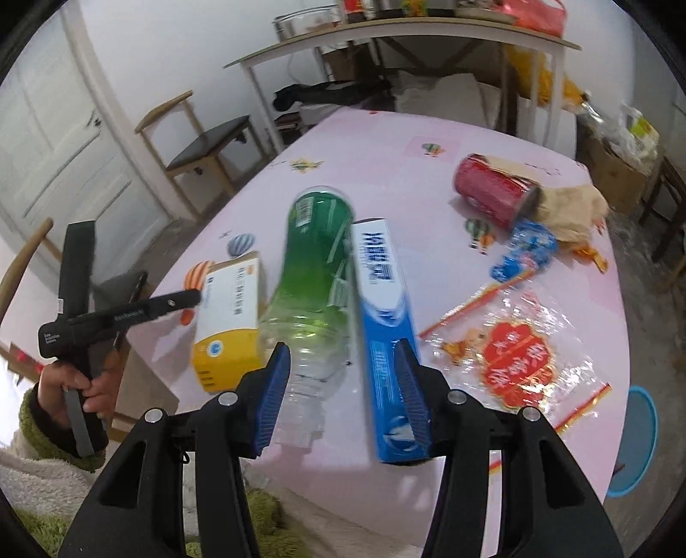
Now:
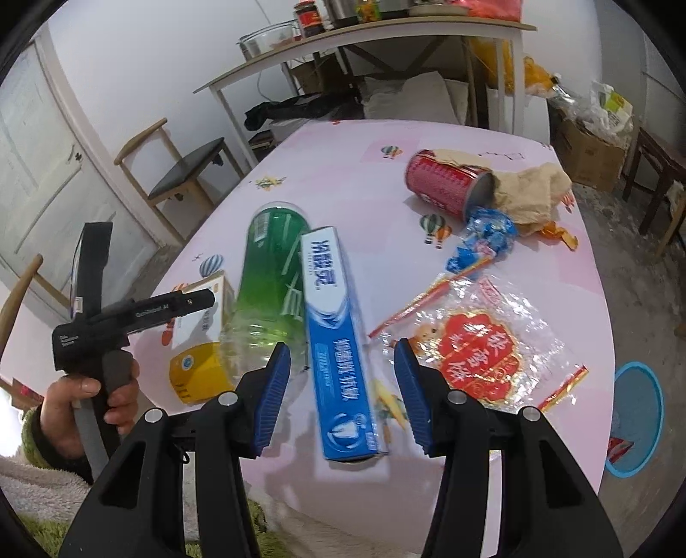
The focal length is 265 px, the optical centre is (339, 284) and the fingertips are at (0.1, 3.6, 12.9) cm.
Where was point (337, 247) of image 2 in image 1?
[391, 240]
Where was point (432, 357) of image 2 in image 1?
[478, 362]
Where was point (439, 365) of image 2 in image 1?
[483, 370]
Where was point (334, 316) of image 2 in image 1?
[391, 314]
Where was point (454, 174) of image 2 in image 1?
[506, 183]
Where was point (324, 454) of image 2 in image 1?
[379, 457]
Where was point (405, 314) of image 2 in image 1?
[455, 318]
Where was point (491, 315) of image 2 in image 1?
[532, 326]
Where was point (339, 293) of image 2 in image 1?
[396, 290]
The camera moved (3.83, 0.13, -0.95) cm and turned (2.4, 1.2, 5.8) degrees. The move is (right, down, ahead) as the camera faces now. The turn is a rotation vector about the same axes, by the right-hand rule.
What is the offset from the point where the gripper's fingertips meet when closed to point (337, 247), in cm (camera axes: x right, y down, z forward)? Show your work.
Match in image 1: (391, 240)
Lens distortion: small
With the camera's turn undone = (391, 240) rotated by (-2.4, -1.2, -5.8) degrees = (381, 247)
Disparity in x = 381 − 337 = 44 px
Pixels from centre = 381 − 339 = 42 px
Depth = (focal length × move right − pixels from centre × move ahead) / disparity = (265 × 3.83 − 42 × (-0.95)) / 44 = (1014.95 − (-39.9)) / 44 = 1054.85 / 44 = 24.0 cm
Right of the camera = (x − centre x) × depth / focal length = (337 − 339) × 24.0 / 265 = -0.2 cm
Down from the camera = (y − centre y) × depth / focal length = (247 − 284) × 24.0 / 265 = -3.4 cm
Offset = (right, down, depth) − fingertips = (-0.2, -3.4, 24.0) − (0.1, 3.6, 12.9) = (-0.3, -7.0, 11.1) cm
Between the fingers? no
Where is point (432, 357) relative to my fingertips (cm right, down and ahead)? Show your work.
Match in image 1: (478, 362)
Lens distortion: too large to triangulate
Depth ≈ 18.6 cm
Right of the camera ≈ 7.0 cm
Down from the camera ≈ 5.6 cm
Offset = (right, down, depth) − fingertips = (7.0, 5.6, 18.6) − (0.1, 3.6, 12.9) = (6.9, 2.0, 5.7) cm
Between the fingers? no
